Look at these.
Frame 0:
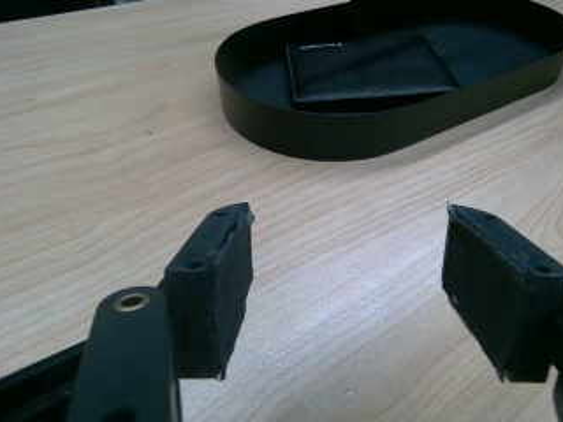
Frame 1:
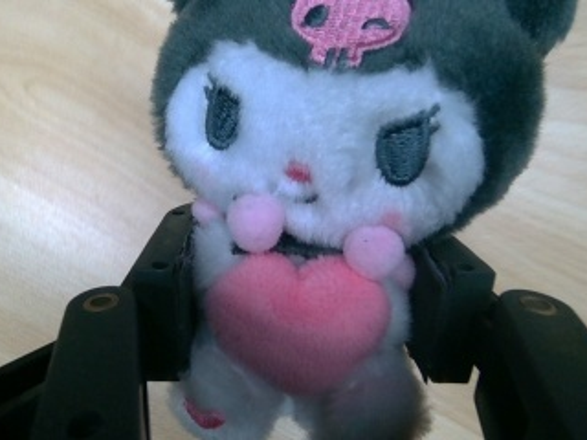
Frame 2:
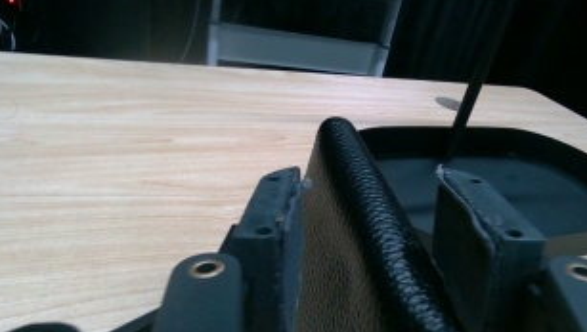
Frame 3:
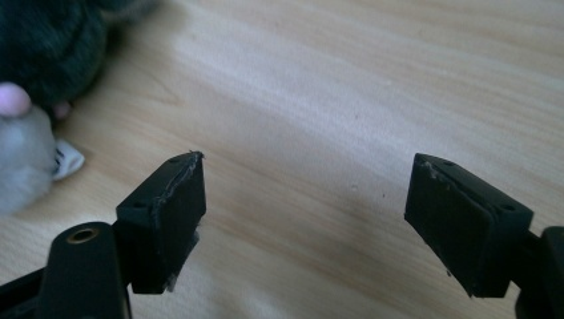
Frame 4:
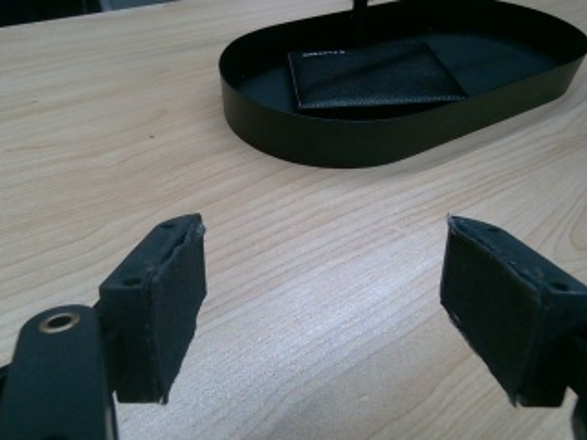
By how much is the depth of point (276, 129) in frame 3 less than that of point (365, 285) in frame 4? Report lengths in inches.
1.7
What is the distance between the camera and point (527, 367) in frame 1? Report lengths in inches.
2.3
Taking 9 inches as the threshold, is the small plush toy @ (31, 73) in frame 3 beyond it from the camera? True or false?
False
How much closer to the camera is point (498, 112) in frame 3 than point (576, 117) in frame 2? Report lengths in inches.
19.1
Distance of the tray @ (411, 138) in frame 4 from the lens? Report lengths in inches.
9.0
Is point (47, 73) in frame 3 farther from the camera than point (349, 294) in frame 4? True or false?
False
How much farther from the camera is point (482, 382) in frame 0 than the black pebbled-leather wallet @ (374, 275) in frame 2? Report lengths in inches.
1.7
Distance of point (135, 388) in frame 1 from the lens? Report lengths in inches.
1.9
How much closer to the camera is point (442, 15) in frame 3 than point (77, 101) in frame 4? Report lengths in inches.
5.4
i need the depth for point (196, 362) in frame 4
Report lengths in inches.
5.7
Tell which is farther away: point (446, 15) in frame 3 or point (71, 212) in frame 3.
point (446, 15) in frame 3
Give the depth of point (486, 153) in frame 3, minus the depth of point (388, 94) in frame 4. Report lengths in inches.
-4.9
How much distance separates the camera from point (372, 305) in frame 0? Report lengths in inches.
6.1
